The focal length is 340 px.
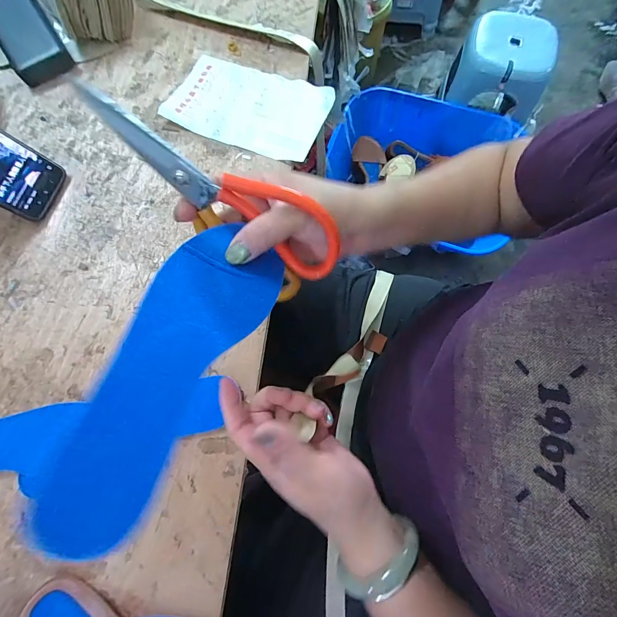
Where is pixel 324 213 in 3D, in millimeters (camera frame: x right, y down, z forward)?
(11, -67, 236)

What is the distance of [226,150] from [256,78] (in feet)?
0.402

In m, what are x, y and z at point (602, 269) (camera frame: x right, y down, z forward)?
(0.154, -0.020, 0.175)

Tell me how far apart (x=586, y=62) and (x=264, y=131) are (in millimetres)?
1666

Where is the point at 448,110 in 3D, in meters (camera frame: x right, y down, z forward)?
(0.471, -0.668, 1.132)

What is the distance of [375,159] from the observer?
3.598 feet

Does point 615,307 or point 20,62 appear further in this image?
point 20,62

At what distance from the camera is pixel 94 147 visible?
1.446 ft

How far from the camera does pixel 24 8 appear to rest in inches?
18.44

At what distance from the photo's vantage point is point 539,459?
171 mm

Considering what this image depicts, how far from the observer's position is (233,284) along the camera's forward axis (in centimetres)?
23.5

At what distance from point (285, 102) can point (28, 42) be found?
0.369 m

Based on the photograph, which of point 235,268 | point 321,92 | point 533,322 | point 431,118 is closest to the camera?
point 533,322

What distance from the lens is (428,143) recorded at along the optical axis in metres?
1.262

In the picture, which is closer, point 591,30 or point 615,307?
point 615,307

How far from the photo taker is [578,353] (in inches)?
6.88

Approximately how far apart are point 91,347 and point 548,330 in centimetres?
40.9

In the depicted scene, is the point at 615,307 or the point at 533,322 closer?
the point at 615,307

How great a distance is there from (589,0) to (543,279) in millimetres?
2022

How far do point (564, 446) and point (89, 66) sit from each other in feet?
2.243

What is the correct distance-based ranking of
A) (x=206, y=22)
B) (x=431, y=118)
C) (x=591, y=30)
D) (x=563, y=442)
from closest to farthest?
(x=563, y=442), (x=206, y=22), (x=431, y=118), (x=591, y=30)

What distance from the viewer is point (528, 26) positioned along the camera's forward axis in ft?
3.287

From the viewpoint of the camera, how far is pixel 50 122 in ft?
1.495
